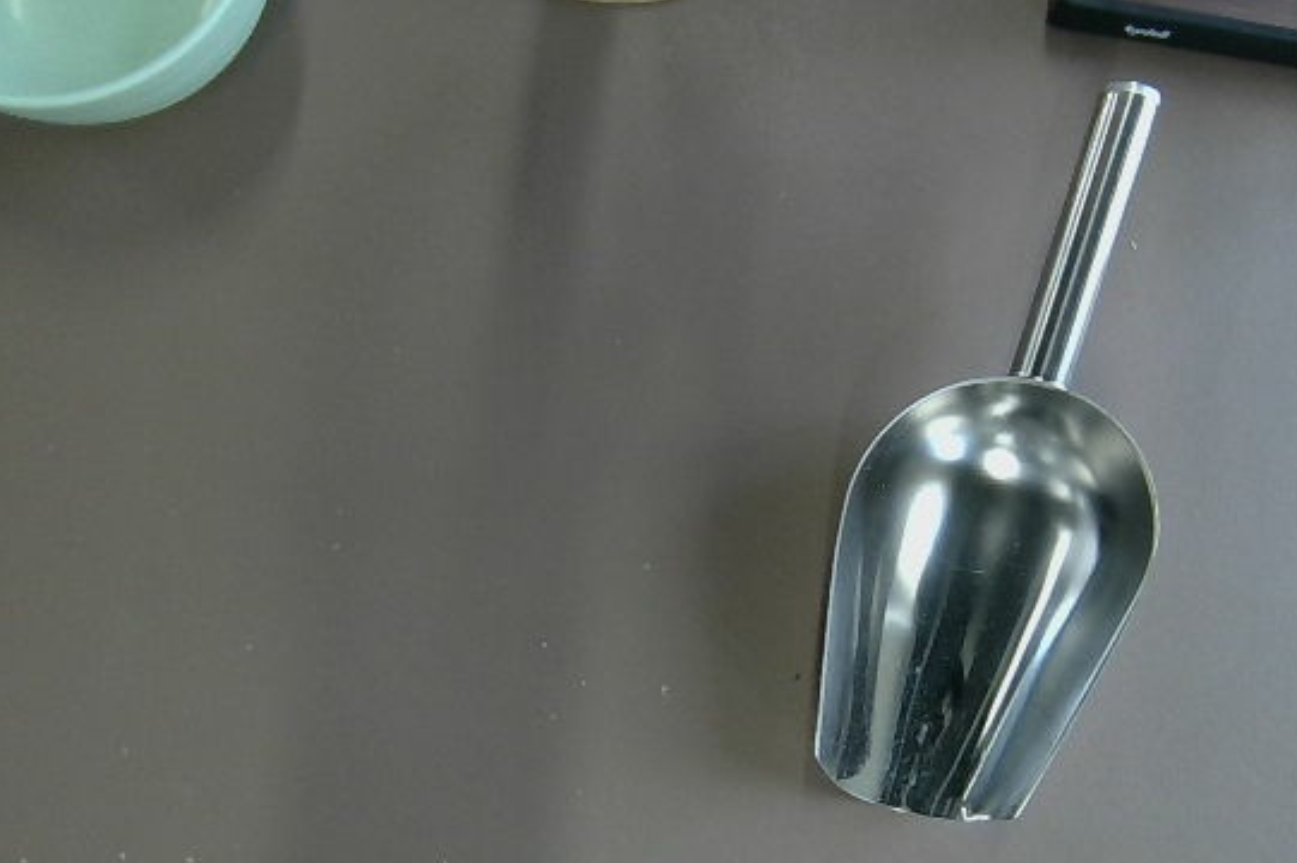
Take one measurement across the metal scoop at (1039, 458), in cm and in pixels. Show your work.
Real span ≈ 7.9 cm
Edge pixels: (919, 402), (1153, 512)
Span in the image = √((1153 - 919)² + (512 - 402)²) = 259 px
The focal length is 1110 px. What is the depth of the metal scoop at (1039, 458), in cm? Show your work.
Distance = focal length × real span / span in the image = 1110 × 7.9 / 259 = 33.9 cm
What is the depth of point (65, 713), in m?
0.371
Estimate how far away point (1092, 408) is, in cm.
33.5
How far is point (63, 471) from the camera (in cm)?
37.5
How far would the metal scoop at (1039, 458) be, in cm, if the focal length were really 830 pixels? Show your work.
Distance = focal length × real span / span in the image = 830 × 7.9 / 259 = 25.3 cm
